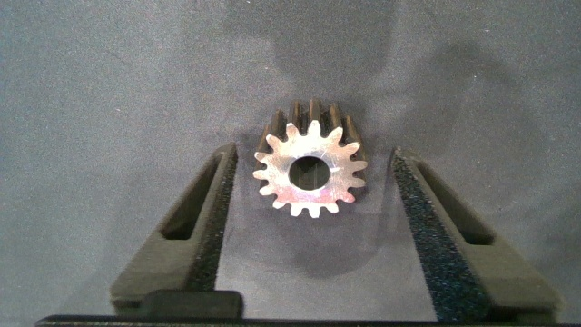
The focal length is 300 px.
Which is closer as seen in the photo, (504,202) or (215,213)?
(215,213)

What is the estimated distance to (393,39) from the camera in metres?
0.107

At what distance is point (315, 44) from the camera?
109 mm

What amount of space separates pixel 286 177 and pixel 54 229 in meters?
0.149

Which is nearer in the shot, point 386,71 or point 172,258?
point 172,258

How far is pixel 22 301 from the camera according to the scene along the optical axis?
20.2cm

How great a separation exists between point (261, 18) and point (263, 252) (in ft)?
0.391

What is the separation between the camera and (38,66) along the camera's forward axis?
0.118 meters

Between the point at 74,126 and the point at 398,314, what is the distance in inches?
8.23

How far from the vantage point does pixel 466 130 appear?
12.3 cm

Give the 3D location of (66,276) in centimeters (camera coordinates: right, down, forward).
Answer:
(-14.3, 7.2, 18.6)

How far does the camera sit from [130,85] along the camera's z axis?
0.395 feet

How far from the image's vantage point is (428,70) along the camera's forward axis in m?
0.111

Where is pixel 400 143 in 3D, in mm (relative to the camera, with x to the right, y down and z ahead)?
(48, -9, 127)

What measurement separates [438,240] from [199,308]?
0.219ft

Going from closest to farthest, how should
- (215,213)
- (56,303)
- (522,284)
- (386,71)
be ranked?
1. (522,284)
2. (215,213)
3. (386,71)
4. (56,303)

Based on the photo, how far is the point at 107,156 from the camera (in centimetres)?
13.8

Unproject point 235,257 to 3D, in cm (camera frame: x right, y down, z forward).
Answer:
(-3.1, 5.4, 16.9)

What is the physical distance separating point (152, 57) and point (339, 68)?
0.073m

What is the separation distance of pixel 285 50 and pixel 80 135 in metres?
0.101

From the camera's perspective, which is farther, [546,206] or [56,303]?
[56,303]

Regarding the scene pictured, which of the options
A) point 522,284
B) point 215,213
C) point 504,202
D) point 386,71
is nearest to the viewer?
point 522,284

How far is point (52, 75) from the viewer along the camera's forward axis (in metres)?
0.120
